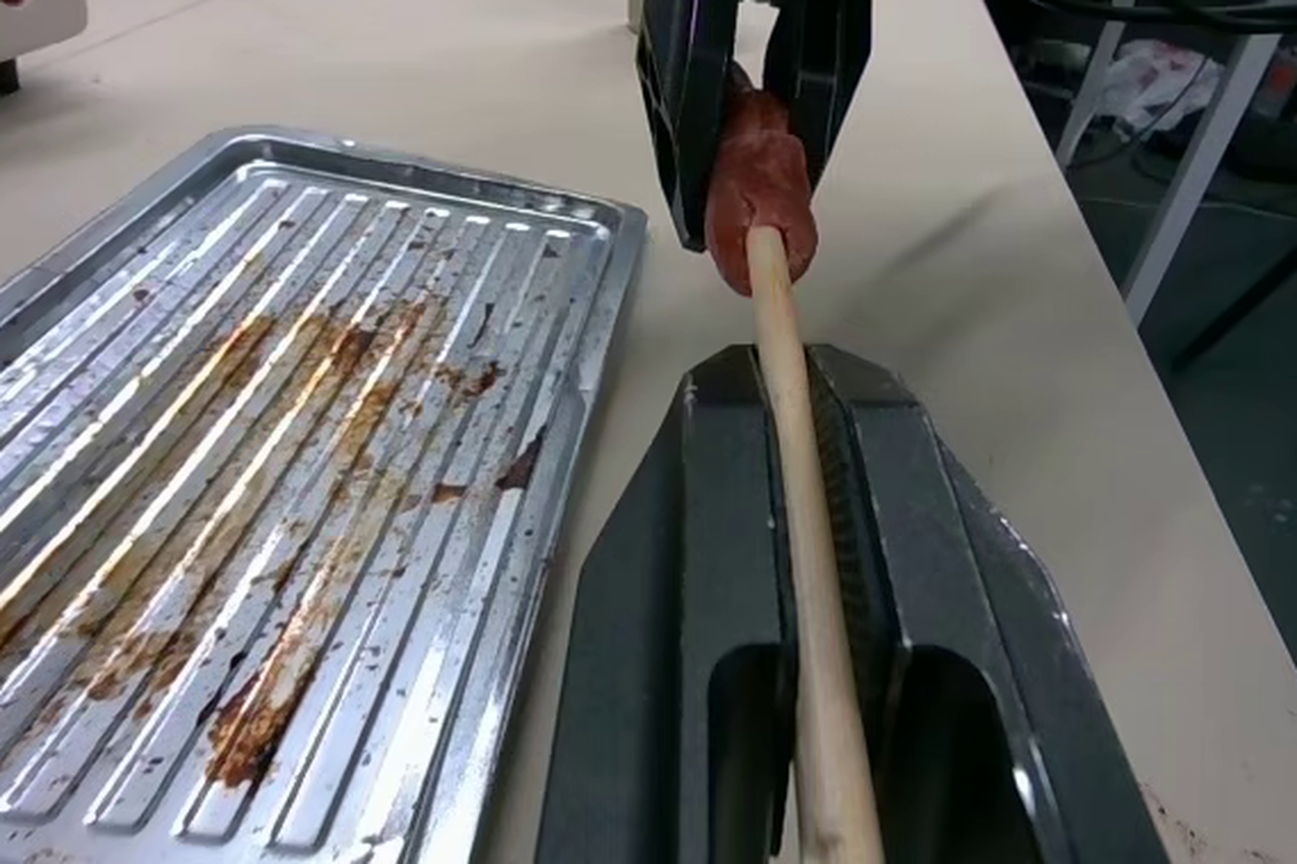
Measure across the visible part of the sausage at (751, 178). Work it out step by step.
Real size ~ 1.6 cm
Edges: (711, 184), (806, 170)
Size in the image = sqrt((806 - 711)**2 + (184 - 170)**2) = 96 px
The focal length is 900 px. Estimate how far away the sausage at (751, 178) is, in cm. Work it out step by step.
Depth = focal length * real size / size in the image = 900 * 1.6 / 96 = 15.0 cm
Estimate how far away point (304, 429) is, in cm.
19.3
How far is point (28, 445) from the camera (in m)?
0.179
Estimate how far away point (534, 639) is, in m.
0.162
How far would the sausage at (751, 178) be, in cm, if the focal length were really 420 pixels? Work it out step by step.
Depth = focal length * real size / size in the image = 420 * 1.6 / 96 = 7.0 cm
